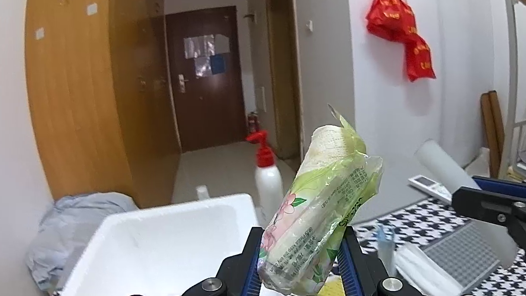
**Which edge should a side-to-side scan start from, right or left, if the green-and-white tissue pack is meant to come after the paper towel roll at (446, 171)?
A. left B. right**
B.

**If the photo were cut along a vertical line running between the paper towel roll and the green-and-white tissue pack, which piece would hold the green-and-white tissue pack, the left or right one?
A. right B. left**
B.

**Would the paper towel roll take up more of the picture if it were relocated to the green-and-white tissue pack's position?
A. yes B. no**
A.

